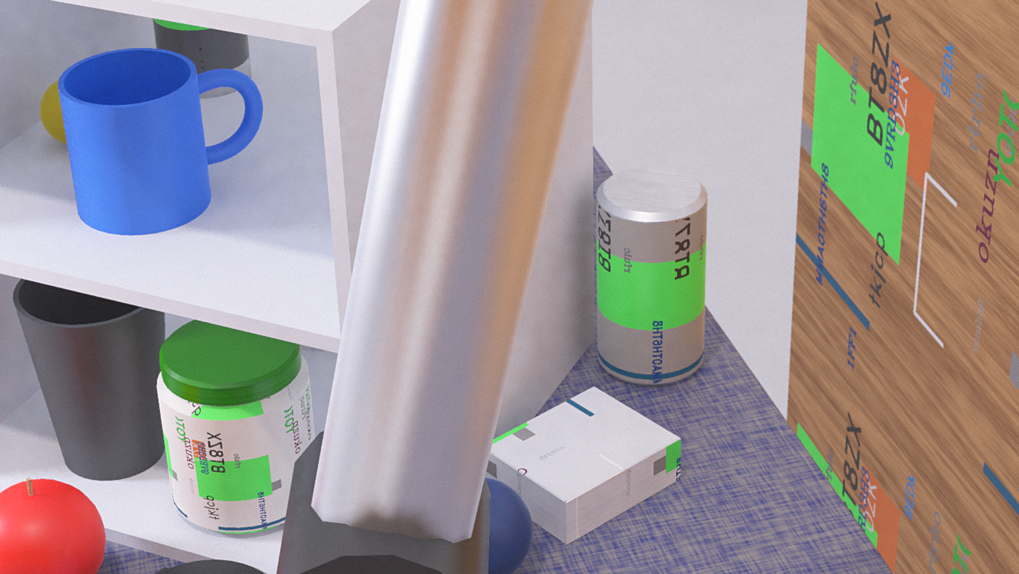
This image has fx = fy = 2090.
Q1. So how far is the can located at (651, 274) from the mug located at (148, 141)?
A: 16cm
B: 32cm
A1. B

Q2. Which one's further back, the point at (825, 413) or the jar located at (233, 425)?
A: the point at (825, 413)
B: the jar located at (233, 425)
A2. A

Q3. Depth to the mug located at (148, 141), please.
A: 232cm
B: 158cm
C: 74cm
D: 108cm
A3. D

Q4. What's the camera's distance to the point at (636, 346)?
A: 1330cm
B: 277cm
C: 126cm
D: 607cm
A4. C

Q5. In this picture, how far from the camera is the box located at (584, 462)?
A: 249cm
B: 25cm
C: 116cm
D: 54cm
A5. C

